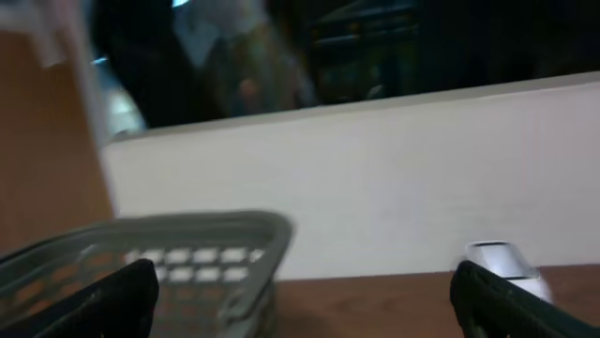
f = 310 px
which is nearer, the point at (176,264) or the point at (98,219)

The point at (176,264).

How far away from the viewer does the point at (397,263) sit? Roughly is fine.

67 cm.

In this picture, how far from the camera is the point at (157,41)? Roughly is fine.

68 cm.

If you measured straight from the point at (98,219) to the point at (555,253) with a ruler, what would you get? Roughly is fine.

99 cm.

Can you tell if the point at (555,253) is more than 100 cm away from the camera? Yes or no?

No.

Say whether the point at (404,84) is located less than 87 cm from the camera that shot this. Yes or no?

Yes.

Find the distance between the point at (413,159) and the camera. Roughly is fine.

62 cm.

